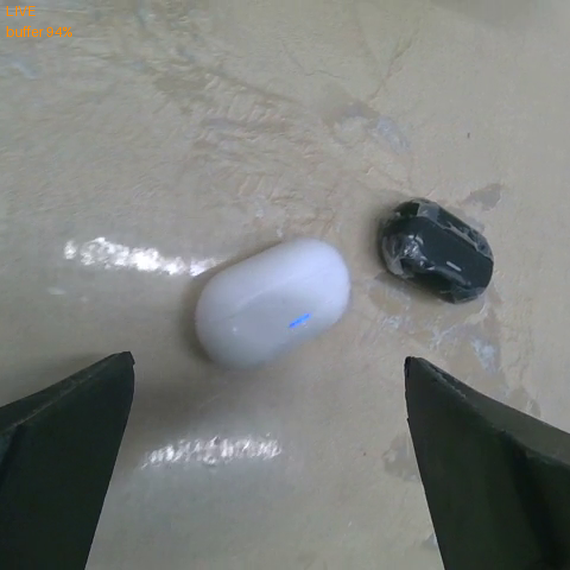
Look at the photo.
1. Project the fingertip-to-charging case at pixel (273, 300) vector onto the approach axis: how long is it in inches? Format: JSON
{"answer_in": 1.2}
